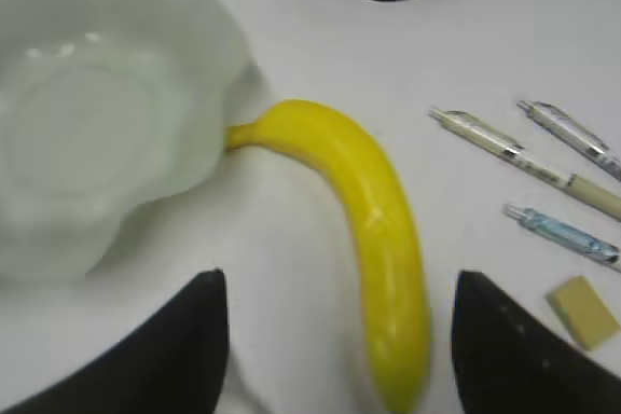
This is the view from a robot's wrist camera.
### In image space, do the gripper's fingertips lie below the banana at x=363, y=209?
yep

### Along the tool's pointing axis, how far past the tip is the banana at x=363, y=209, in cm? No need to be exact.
about 15 cm

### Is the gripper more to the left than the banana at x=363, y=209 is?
yep

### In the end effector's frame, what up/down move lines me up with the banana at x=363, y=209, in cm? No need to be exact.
5 cm down

